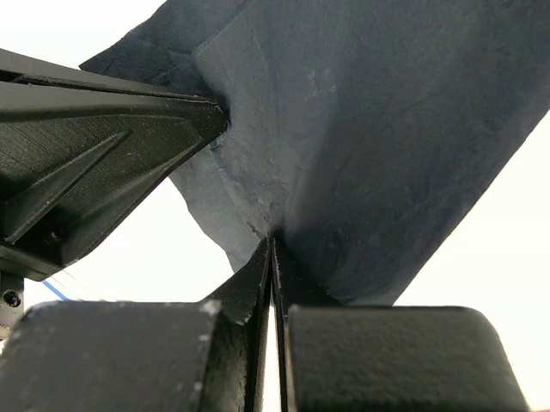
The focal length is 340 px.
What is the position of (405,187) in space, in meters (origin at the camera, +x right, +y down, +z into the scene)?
(0.040, -0.006, 0.103)

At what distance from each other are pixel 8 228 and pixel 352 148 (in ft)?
0.360

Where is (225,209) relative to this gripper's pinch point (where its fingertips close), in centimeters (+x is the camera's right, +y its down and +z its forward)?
(-2.1, -1.6, 0.7)

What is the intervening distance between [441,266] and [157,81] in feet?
0.423

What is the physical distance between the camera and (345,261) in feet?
0.411

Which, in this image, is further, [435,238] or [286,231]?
[286,231]

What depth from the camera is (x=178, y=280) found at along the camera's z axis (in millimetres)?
214

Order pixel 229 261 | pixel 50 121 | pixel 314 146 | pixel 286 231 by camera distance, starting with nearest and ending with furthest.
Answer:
pixel 50 121
pixel 314 146
pixel 286 231
pixel 229 261

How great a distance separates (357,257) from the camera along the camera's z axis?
12.2cm

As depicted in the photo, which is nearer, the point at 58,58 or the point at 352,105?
the point at 352,105

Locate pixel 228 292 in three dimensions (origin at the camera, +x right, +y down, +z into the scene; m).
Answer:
(-0.013, 0.023, 0.088)

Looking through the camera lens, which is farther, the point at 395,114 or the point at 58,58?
the point at 58,58

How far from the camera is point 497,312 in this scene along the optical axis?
11.5 cm

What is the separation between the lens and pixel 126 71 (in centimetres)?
13.5

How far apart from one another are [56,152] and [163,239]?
0.351 feet

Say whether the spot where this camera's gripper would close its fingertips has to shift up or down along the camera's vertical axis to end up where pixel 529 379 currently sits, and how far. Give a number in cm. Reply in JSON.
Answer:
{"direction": "down", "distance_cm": 4.5}

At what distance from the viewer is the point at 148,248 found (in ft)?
0.706

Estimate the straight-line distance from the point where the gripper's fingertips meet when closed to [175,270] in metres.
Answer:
0.089

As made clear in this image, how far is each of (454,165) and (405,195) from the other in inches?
0.64

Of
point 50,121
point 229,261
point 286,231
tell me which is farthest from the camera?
point 229,261

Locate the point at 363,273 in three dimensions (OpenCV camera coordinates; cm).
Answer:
(3.2, 2.5, 12.4)

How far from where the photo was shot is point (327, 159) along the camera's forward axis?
11.2cm

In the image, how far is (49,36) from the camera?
171 millimetres

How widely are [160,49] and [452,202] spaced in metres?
0.117

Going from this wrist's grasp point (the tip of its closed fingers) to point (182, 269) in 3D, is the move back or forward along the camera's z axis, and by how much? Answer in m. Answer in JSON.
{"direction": "forward", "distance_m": 0.056}

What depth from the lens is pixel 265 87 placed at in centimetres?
11.6

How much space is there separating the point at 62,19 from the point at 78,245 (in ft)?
0.374
